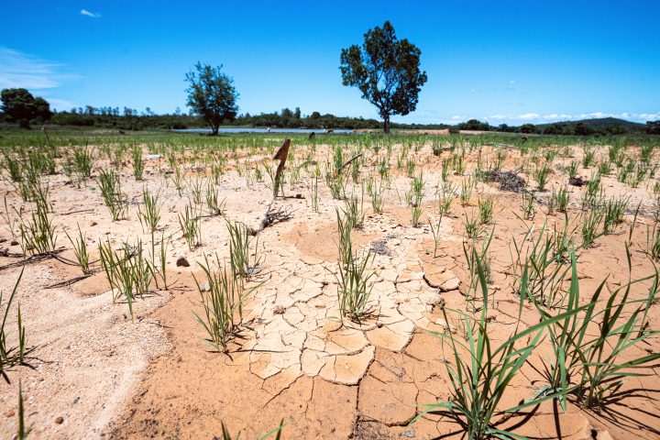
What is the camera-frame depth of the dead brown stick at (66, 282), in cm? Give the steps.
Opposite edges: (44, 289), (93, 274)
True size parallel to the image plane ≈ 38.7 cm
Apparent size = √((93 − 44)² + (289 − 274)²) = 51 px
Focal length ≈ 280 px
Distance from the camera = focal length × true size / apparent size = 280 × 38.7 / 51 = 212.5 cm
